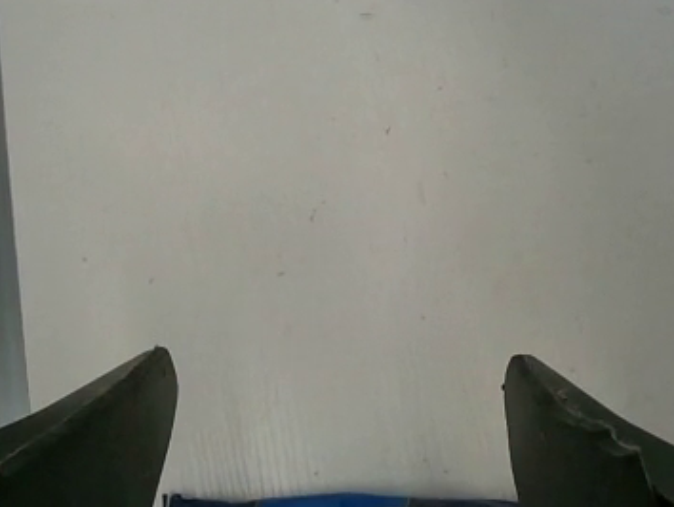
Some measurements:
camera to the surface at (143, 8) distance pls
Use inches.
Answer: 17 inches
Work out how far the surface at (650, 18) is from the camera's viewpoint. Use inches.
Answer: 15 inches
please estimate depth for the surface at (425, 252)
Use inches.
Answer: 14 inches
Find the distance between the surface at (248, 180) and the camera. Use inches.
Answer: 15 inches
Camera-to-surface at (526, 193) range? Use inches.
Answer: 14 inches
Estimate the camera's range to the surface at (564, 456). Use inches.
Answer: 4 inches
